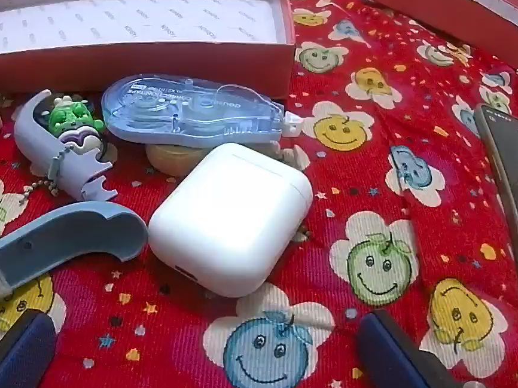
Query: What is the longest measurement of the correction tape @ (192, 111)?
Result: 7.7 cm
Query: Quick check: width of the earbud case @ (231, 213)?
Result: 4.1 cm
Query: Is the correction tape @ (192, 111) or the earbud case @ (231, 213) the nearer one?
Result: The earbud case
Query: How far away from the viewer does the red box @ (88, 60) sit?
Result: 16.7 cm
